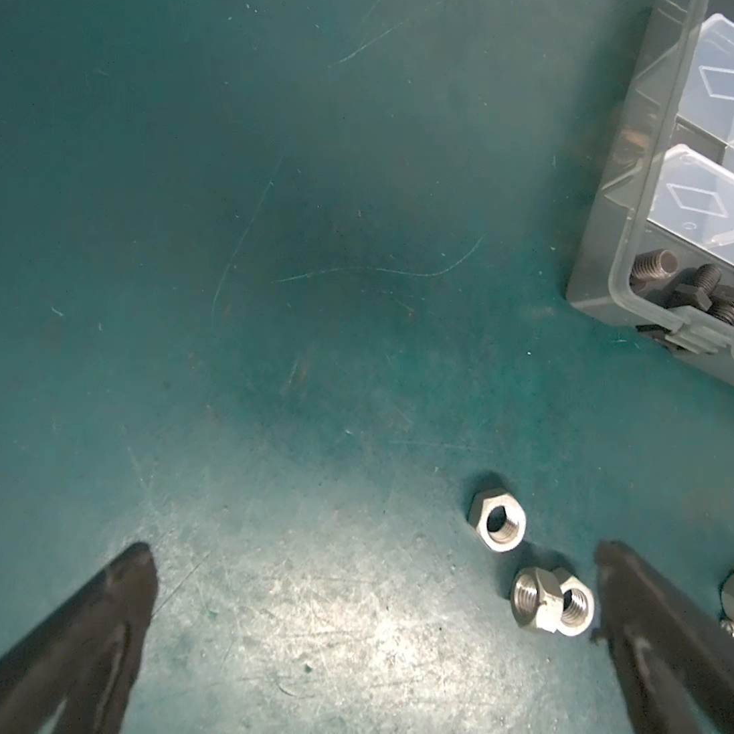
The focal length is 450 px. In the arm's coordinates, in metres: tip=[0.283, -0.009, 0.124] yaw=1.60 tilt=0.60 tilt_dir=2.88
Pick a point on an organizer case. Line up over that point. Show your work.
Organizer case: at (608, 257)
Where the gripper would land: (320, 465)
Gap right in the image ≈ 0.130 m
Gap up in the image ≈ 0.088 m
Image right, in the arm's axes = (cos(yaw), sin(yaw)) = (cos(1.60), sin(1.60)) = (-0.029, 1.000)
Image up, in the arm's axes = (-sin(yaw), cos(yaw)) = (-1.000, -0.029)
Move = gap right * image right + gap up * image up = 0.130 * (-0.029, 1.000) + 0.088 * (-1.000, -0.029) = (-0.092, 0.127) m
Goal = tip + move = (0.283, -0.009) + (-0.092, 0.127) = (0.191, 0.118) m
Length of the move = sqrt((-0.092)^2 + 0.127^2) = 0.157 m
Lined up before the move (within 0.02 m)? 0.157 >= 0.02, so no
